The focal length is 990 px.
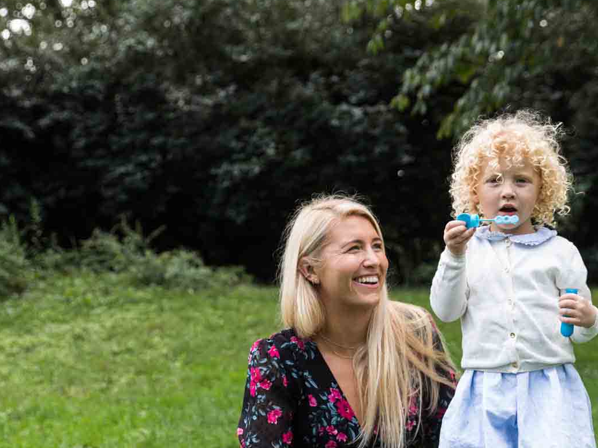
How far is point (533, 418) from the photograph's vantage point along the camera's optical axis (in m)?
2.67

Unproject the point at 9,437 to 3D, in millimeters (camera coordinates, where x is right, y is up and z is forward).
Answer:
(-1739, -1283, 5875)

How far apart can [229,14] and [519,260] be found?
11528 millimetres

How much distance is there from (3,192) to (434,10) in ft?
21.9

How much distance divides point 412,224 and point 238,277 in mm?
3059

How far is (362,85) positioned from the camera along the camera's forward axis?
14356 millimetres

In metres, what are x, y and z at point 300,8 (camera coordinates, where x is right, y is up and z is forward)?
(0.02, 3.05, 14.18)

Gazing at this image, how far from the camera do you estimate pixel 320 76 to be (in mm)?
14251

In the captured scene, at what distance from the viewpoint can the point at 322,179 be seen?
47.2ft

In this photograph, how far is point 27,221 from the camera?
1392 centimetres

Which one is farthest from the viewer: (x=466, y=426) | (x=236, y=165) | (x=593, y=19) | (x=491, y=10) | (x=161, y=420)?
(x=236, y=165)

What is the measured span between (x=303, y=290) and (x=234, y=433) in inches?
122

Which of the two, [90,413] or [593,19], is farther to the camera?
[593,19]

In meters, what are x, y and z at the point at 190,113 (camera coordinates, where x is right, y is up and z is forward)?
(-1.53, 1.54, 13.94)

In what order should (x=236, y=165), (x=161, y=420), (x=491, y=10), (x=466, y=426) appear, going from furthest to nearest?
(x=236, y=165)
(x=491, y=10)
(x=161, y=420)
(x=466, y=426)

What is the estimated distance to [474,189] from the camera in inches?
117

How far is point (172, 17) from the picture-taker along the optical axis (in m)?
13.8

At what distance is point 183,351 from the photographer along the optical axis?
851 cm

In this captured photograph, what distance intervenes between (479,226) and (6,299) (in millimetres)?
8785

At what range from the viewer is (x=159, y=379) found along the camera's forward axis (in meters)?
7.50

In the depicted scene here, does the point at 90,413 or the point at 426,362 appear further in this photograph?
the point at 90,413

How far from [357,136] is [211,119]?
209cm

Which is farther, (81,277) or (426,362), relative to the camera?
(81,277)
